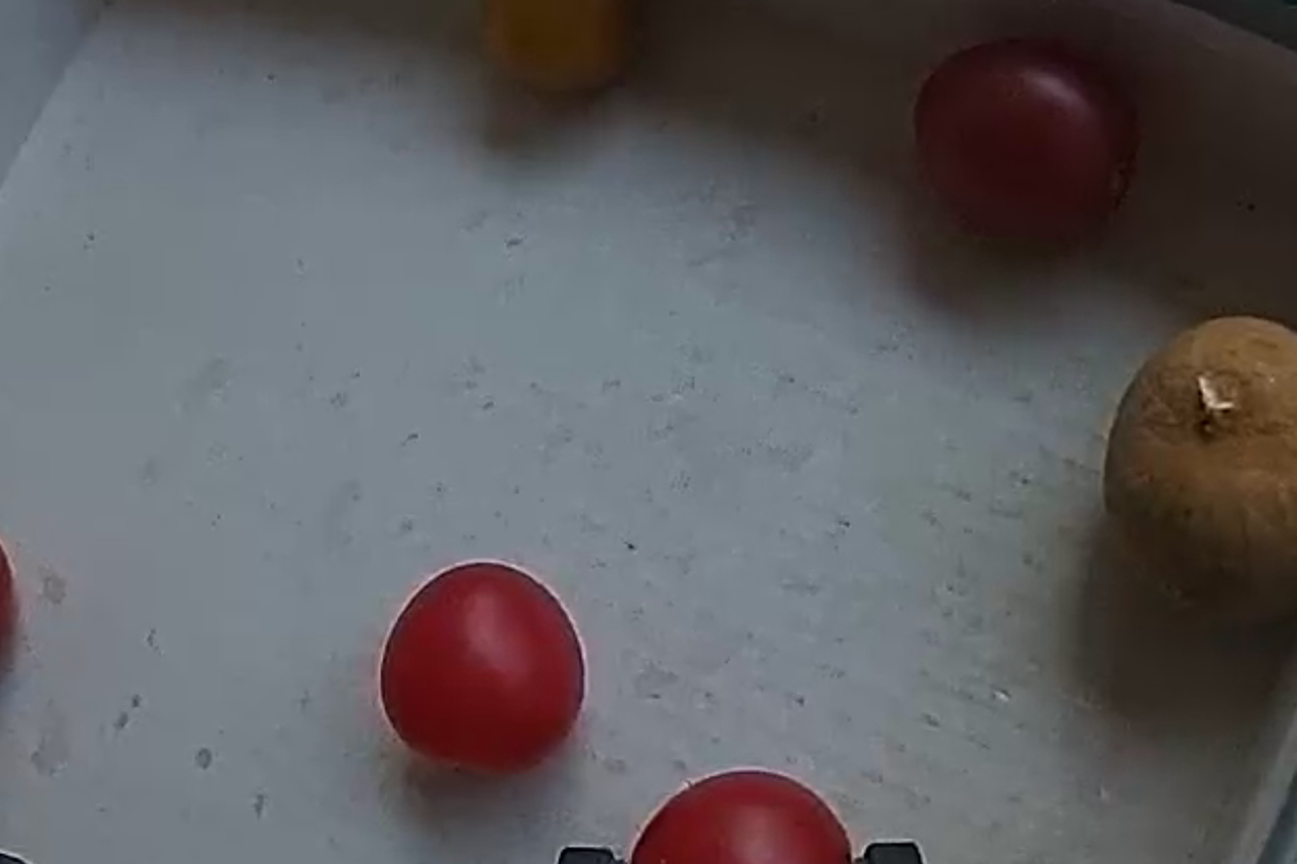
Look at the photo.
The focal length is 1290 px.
- A point further along the ray from the brown fruit @ <1233, 473> past the red tomato @ <475, 672> lies on which side of the red tomato @ <475, 672>, left or right?
- Left
- Would it be a mistake to describe the brown fruit @ <1233, 473> as being to the right of the red tomato @ <475, 672> in this photo?
- No
- Which side should I shove the shallow white tray @ <174, 256> from, left or right, so it slides out of the frame across the closer side edge?
- Right
